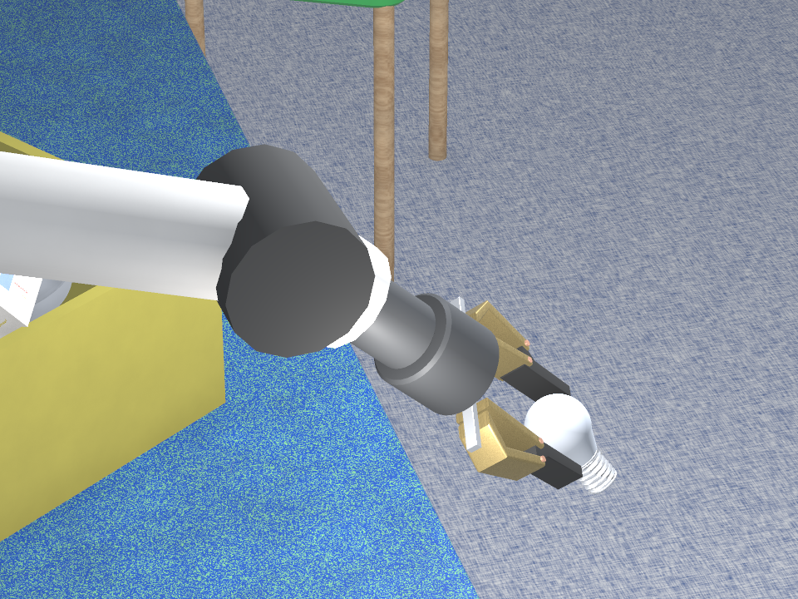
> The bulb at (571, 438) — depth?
1.76 m
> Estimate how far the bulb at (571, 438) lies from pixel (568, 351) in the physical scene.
1.60 m
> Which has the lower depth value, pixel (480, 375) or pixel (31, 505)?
pixel (480, 375)
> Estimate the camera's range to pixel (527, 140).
3.87 m
